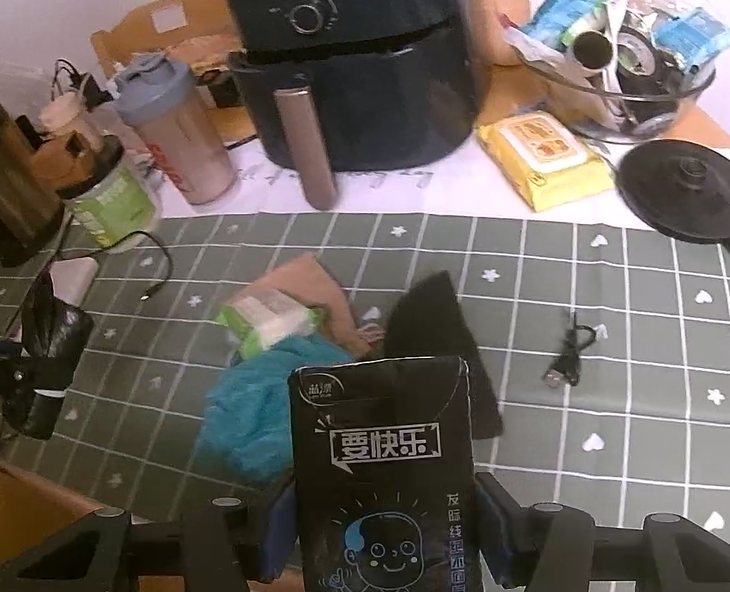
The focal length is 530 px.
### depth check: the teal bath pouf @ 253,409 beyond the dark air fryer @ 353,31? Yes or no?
no

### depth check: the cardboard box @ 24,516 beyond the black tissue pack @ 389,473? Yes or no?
yes

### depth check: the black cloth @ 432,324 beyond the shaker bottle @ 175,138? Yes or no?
no

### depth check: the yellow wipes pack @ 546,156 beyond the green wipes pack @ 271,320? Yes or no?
yes

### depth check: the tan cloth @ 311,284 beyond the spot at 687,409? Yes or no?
yes

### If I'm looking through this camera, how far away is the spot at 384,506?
In this image, the depth of the spot at 384,506 is roughly 4.8 in.

